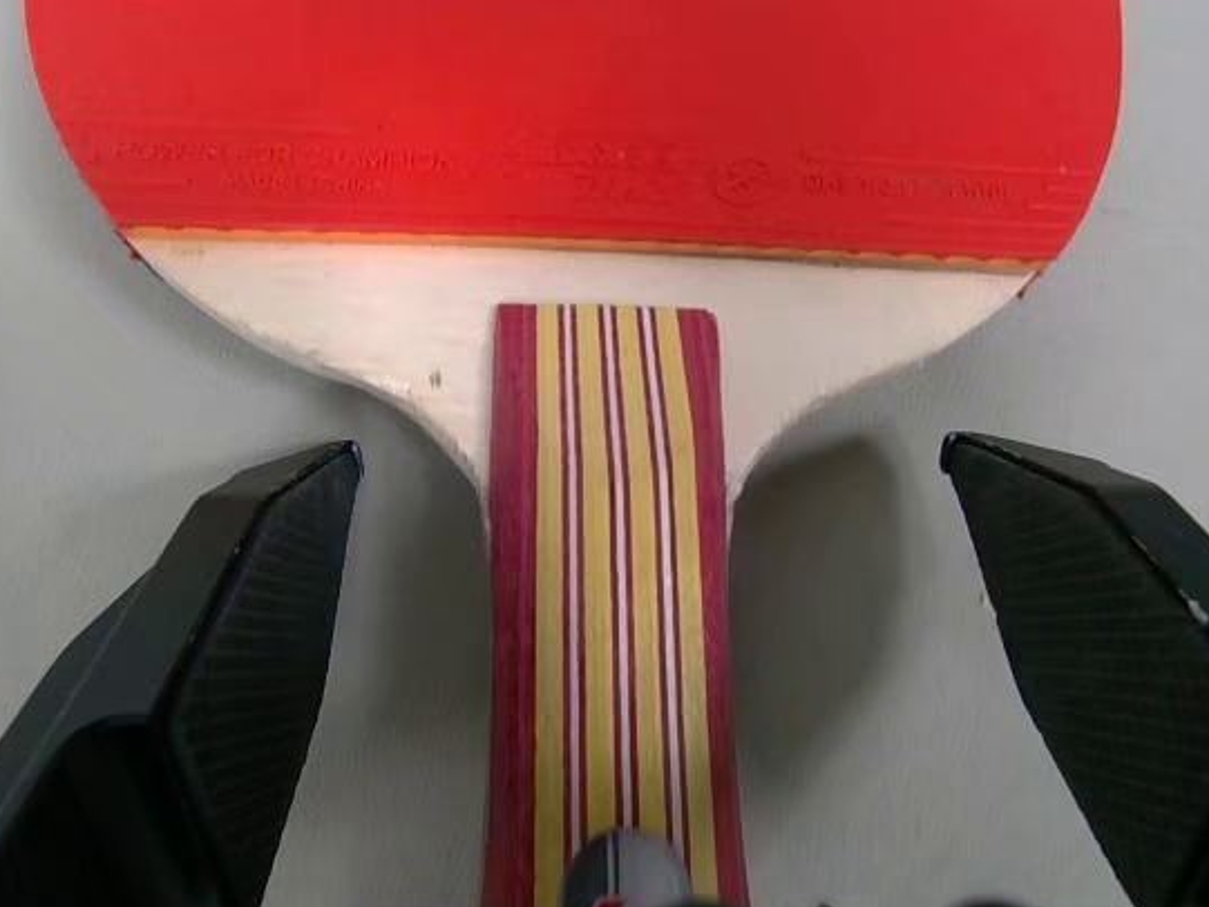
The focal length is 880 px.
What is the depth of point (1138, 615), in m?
0.070
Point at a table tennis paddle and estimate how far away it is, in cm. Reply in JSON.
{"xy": [687, 79], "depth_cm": 10.8}
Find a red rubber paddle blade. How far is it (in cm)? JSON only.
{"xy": [805, 56], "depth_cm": 11.1}
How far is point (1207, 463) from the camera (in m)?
0.120
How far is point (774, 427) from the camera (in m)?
0.098
